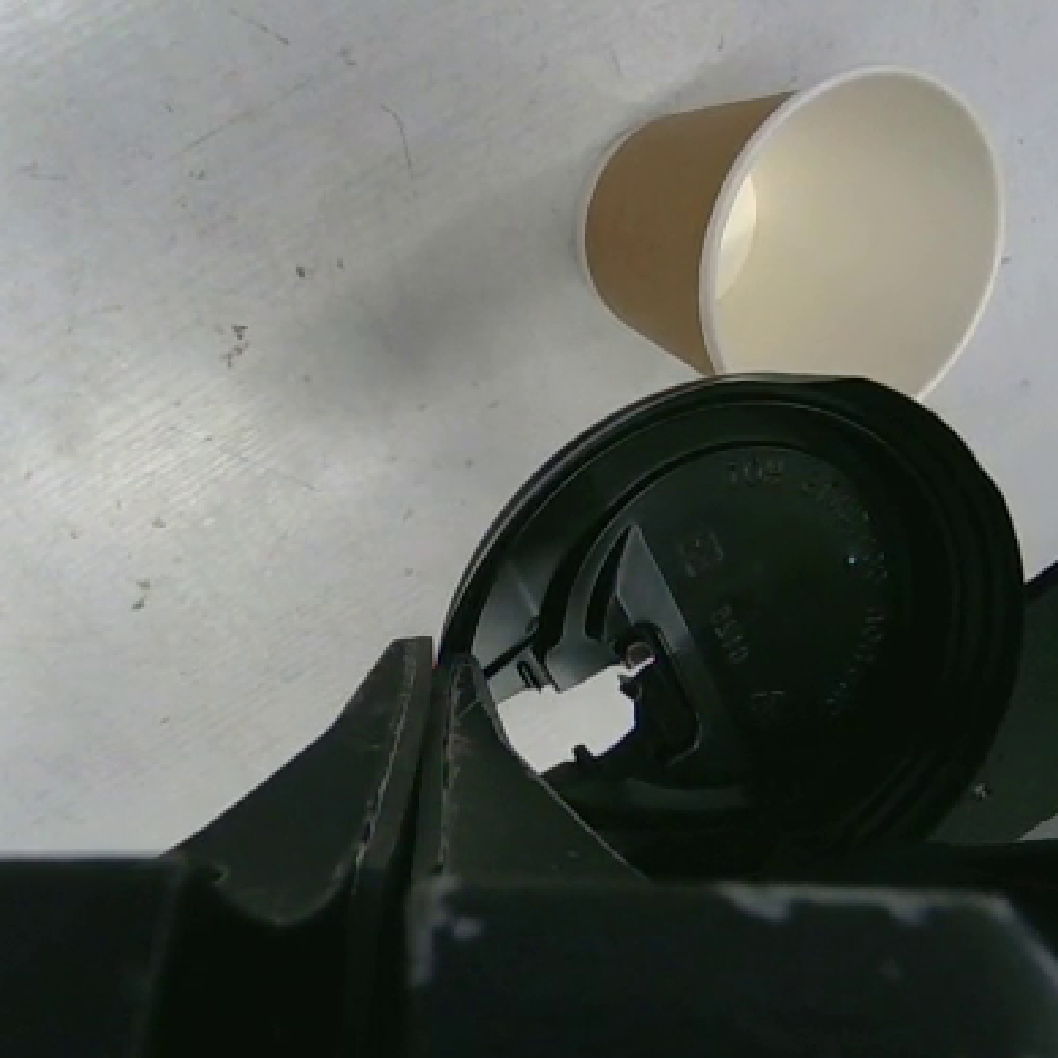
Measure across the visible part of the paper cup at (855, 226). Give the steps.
True span ≈ 11.1 cm
Edge pixels: (589, 195), (1000, 243)
Apparent span = √((1000 - 589)² + (243 - 195)²) = 414 px
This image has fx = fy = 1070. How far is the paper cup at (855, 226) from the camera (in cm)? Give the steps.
Distance = focal length · true span / apparent span = 1070 · 11.1 / 414 = 28.7 cm
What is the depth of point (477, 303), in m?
0.320
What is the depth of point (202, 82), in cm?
26.9
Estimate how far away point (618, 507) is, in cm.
15.6
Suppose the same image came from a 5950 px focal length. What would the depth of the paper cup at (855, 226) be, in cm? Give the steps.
Distance = focal length · true span / apparent span = 5950 · 11.1 / 414 = 159.5 cm
